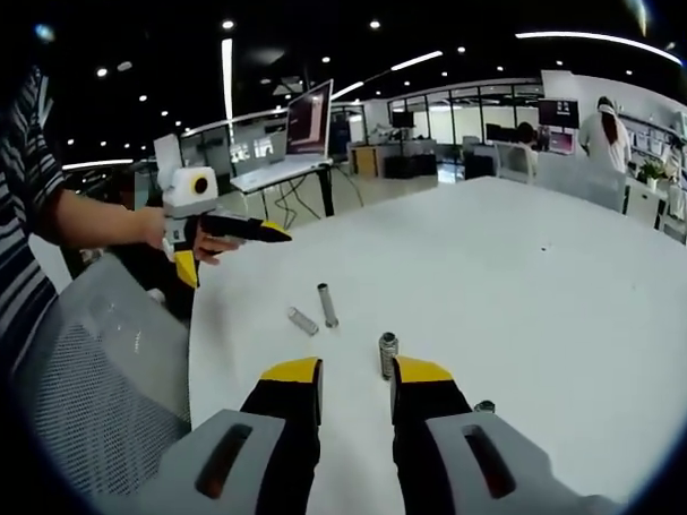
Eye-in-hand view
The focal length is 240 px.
Operator: What is the depth value of pixel (x=456, y=290)?
Robot: Around 30.2 cm.
Operator: Let me know the depth of pixel (x=445, y=245).
Robot: Around 42.4 cm.
Operator: Report the depth value at pixel (x=360, y=425).
Robot: Around 16.4 cm.
Operator: Distance from camera: which is greater, pixel (x=530, y=369) or pixel (x=484, y=228)?
Robot: Pixel (x=484, y=228).
Operator: How far does pixel (x=362, y=128) lie from the point of view of this shot?
Robot: Around 527.2 cm.
Operator: Give the depth of pixel (x=394, y=203) relative to the camera.
Robot: Around 71.5 cm.
